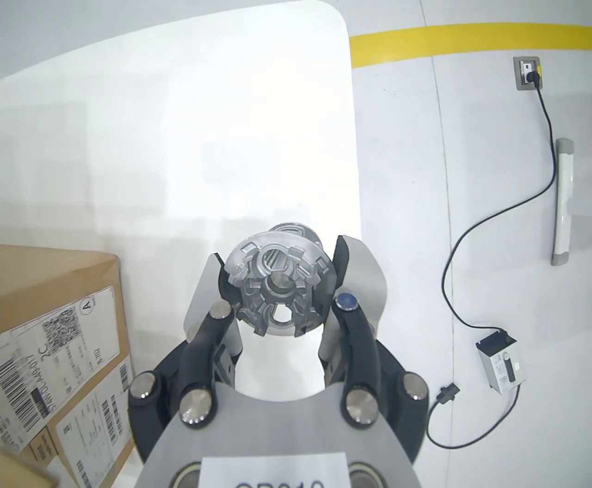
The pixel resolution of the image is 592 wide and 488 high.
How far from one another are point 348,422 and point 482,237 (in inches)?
38.74

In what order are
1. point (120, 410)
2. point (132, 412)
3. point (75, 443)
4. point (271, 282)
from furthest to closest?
point (120, 410) > point (75, 443) > point (271, 282) > point (132, 412)

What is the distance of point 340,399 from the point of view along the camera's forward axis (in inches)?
2.41

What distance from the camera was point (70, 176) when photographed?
200 millimetres

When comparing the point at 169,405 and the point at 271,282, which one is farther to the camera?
the point at 271,282

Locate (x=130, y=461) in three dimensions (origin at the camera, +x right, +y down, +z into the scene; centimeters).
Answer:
(-20.7, 28.4, 28.2)

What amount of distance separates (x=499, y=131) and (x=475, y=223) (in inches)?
13.07

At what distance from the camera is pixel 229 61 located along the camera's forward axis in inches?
7.05

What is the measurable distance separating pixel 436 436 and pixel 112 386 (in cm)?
128.0

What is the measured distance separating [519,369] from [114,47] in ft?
4.673

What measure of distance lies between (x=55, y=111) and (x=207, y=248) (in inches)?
7.36

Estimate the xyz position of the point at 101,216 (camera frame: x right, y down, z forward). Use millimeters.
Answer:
(-176, -30, 209)

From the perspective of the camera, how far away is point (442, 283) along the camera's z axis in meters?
0.790

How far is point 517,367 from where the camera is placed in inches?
32.17

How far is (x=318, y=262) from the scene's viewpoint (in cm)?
10.2

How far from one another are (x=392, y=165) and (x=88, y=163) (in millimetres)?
766

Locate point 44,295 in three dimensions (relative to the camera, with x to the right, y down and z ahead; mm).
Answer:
(-164, 31, 144)

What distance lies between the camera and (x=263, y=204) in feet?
0.679

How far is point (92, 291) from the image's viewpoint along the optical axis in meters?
0.190

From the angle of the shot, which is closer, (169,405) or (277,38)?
(169,405)

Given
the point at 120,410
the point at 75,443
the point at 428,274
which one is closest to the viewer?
the point at 75,443

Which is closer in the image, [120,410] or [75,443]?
[75,443]

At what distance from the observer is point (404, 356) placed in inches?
33.29
